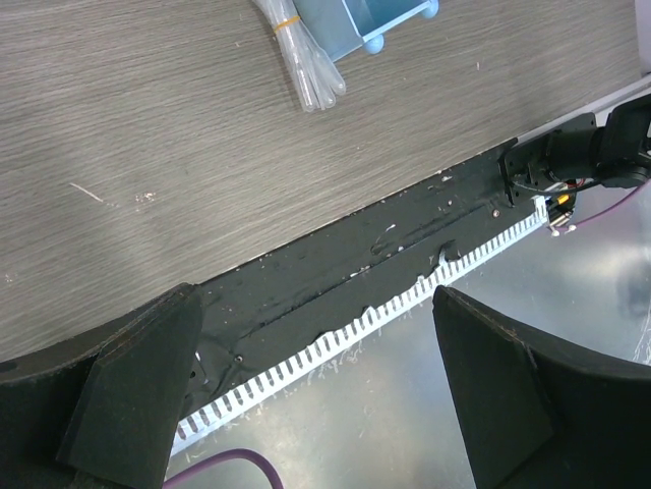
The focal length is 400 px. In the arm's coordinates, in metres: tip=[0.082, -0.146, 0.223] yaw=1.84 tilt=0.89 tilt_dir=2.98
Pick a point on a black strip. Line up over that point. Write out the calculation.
Black strip: pixel (270, 306)
Going straight down, the gripper lands at: (203, 245)
Error right in the picture ≈ 0.059 m
Error up in the picture ≈ -0.059 m
Picture right, in the arm's axes = (cos(yaw), sin(yaw)) = (cos(1.84), sin(1.84)) = (-0.266, 0.964)
Picture up, in the arm's axes = (-sin(yaw), cos(yaw)) = (-0.964, -0.266)
Move = error right × picture right + error up × picture up = 0.059 × (-0.266, 0.964) + (-0.059) × (-0.964, -0.266) = (0.041, 0.073) m
Target = tip + move = (0.082, -0.146) + (0.041, 0.073) = (0.123, -0.073) m
Length of the move = √(0.041² + 0.073²) = 0.084 m
Lined up before moving (within 0.02 m)? 0.084 ≥ 0.02, so no
